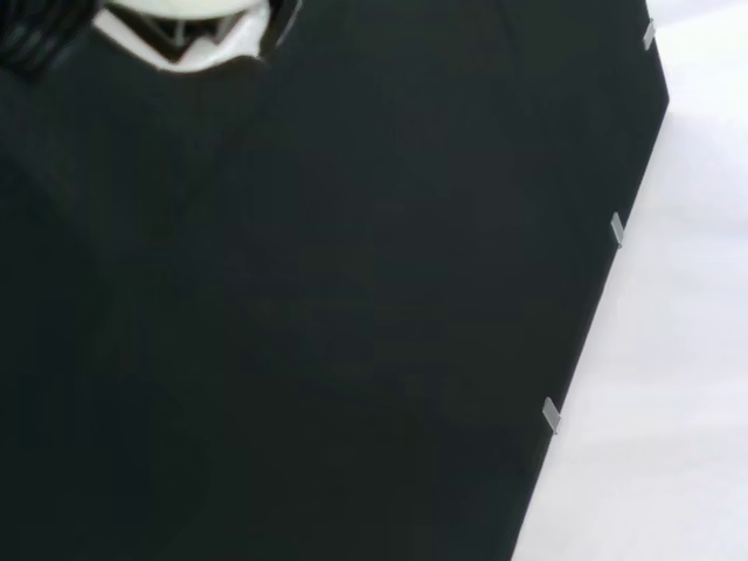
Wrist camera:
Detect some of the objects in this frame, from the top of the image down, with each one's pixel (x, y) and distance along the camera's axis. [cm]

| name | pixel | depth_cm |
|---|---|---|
| gray tape piece | [617, 228] | 88.5 |
| gray tape piece | [552, 415] | 75.7 |

